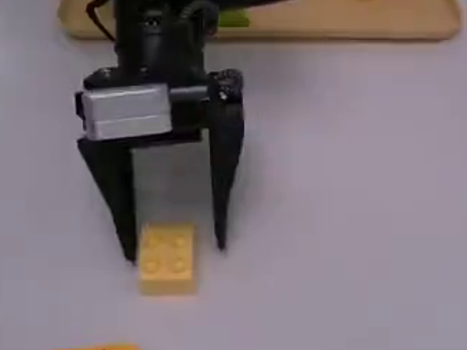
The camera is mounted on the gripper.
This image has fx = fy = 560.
shallower of the block located at (166, 247) and the tan tray located at (420, 10) = the block
width (the block located at (166, 247)) = 3.3 cm
Euclidean distance the tan tray located at (420, 10) to the block located at (166, 247) = 34.6 cm
